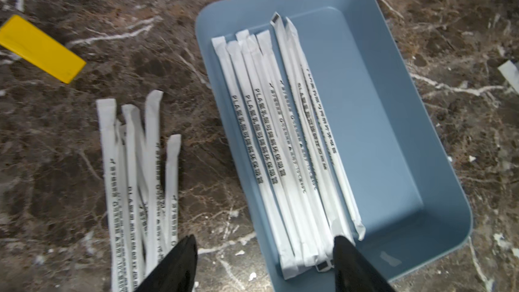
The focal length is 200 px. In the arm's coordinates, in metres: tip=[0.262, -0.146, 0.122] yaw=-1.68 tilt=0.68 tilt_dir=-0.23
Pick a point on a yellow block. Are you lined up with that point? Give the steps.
Yellow block: at (38, 47)
Going straight down, the gripper lands at: (251, 215)
Gap right in the image ≈ -0.205 m
Gap up in the image ≈ 0.142 m
Image right, in the arm's axes = (cos(yaw), sin(yaw)) = (cos(-1.68), sin(-1.68)) = (-0.109, -0.994)
Image up, in the arm's axes = (-sin(yaw), cos(yaw)) = (0.994, -0.109)
Move = gap right × image right + gap up × image up = -0.205 × (-0.109, -0.994) + 0.142 × (0.994, -0.109) = (0.163, 0.188) m
New position = tip + move = (0.262, -0.146) + (0.163, 0.188) = (0.425, 0.042) m
Length of the move = √(0.163² + 0.188²) = 0.249 m
Lined up (within 0.02 m)? 0.249 ≥ 0.02, so no
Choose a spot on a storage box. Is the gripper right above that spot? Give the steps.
Storage box: at (383, 129)
Going straight down, the gripper lands at: (251, 215)
Gap right in the image ≈ 0.150 m
Gap up in the image ≈ 0.077 m
Image right, in the arm's axes = (cos(yaw), sin(yaw)) = (cos(-1.68), sin(-1.68)) = (-0.109, -0.994)
Image up, in the arm's axes = (-sin(yaw), cos(yaw)) = (0.994, -0.109)
Move = gap right × image right + gap up × image up = 0.150 × (-0.109, -0.994) + 0.077 × (0.994, -0.109) = (0.060, -0.157) m
New position = tip + move = (0.262, -0.146) + (0.060, -0.157) = (0.322, -0.303) m
Length of the move = √(0.060² + (-0.157)²) = 0.168 m
Lined up (within 0.02 m)? 0.168 ≥ 0.02, so no
